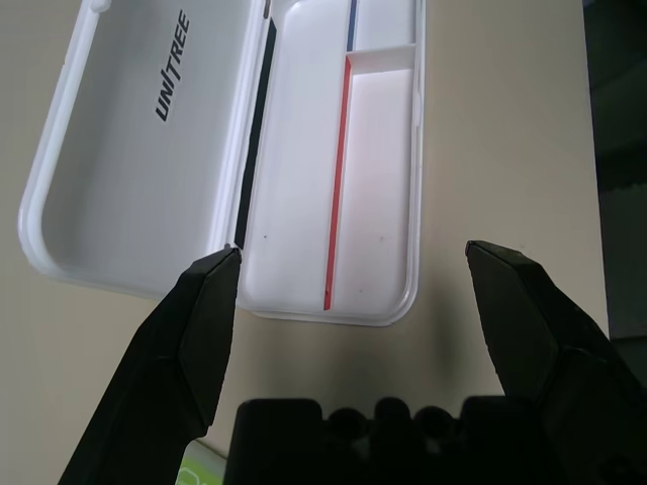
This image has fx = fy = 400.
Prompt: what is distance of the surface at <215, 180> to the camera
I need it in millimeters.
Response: About 189 mm.

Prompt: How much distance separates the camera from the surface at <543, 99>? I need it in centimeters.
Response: Estimated at 18.4 cm.

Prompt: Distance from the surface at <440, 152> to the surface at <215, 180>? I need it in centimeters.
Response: About 10.7 cm.

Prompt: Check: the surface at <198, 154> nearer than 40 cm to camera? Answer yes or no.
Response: Yes

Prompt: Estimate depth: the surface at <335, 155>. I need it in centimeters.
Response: I'd estimate 19.7 cm.

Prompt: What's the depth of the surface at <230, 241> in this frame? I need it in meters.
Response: It's about 0.188 m away.

